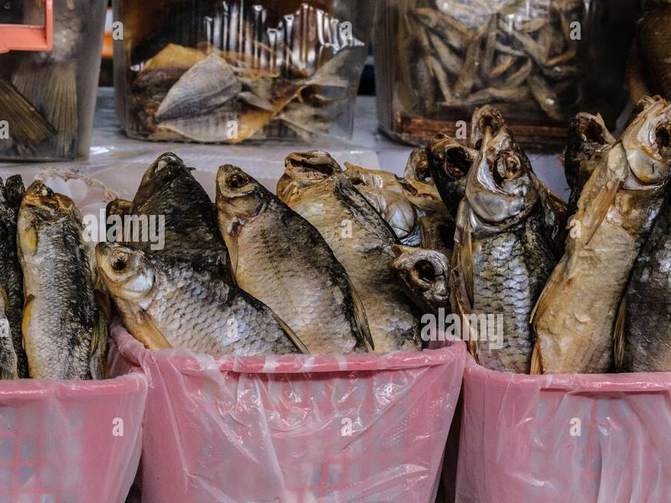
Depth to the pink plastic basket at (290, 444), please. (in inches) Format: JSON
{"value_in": 42.2}

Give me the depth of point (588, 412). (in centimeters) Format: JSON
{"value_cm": 108.6}

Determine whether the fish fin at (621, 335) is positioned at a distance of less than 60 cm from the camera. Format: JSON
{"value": false}

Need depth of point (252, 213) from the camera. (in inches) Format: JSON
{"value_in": 45.6}

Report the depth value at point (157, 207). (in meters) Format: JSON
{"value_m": 1.184}

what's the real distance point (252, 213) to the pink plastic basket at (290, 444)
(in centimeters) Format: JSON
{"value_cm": 20.6}

